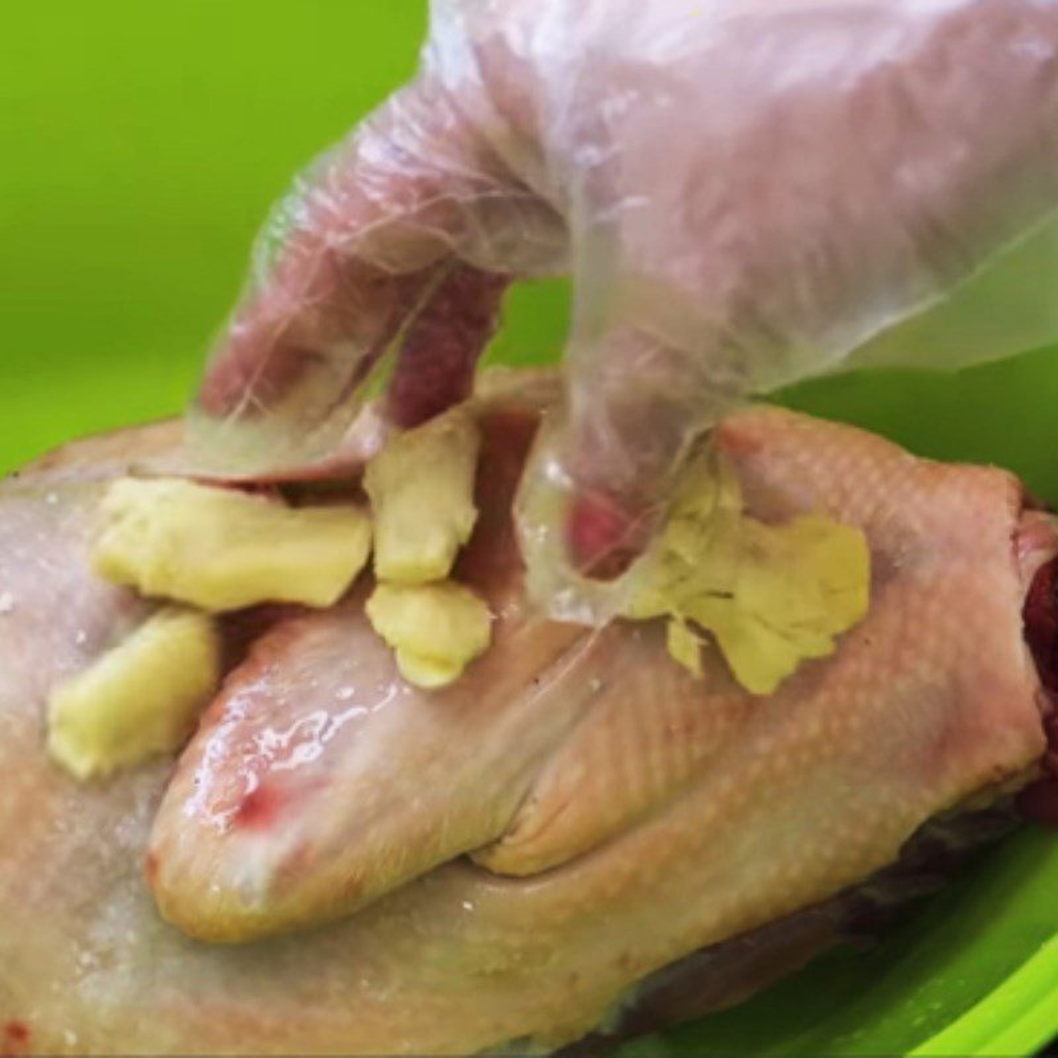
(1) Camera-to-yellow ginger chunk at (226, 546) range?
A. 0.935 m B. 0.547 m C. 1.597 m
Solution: B
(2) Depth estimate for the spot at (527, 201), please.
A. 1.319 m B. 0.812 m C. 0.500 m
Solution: C
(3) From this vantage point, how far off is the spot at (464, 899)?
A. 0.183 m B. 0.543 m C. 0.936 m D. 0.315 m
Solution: B
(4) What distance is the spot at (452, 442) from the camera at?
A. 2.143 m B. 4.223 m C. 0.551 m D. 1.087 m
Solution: C
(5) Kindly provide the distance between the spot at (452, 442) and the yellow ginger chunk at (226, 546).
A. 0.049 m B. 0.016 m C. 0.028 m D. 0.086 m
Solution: A
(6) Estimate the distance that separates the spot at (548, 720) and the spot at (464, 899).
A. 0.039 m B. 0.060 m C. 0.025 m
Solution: A
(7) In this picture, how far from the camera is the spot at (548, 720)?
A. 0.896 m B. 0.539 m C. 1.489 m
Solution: B
